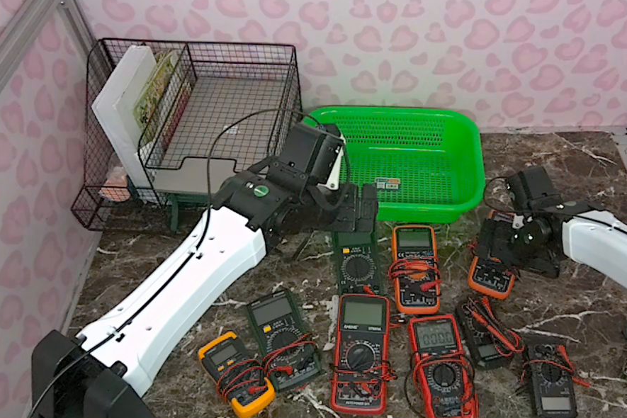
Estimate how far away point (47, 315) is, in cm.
96.1
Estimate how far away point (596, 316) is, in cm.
94.4
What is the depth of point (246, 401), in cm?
81.0
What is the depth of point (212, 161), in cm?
91.3
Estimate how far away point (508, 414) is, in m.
0.837
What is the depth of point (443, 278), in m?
0.992
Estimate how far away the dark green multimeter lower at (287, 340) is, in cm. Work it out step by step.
True span ≈ 9.2 cm
Endpoints: (260, 348), (314, 333)
Span in the image = √((314 - 260)² + (348 - 333)²) = 56 px
Focal length ≈ 530 px
Depth = focal length × true span / span in the image = 530 × 9.2 / 56 = 87.1 cm
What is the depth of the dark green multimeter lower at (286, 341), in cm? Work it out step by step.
True span ≈ 14.5 cm
Endpoints: (275, 301), (297, 381)
Span in the image = √((297 - 275)² + (381 - 301)²) = 83 px
Depth = focal length × true span / span in the image = 530 × 14.5 / 83 = 92.6 cm
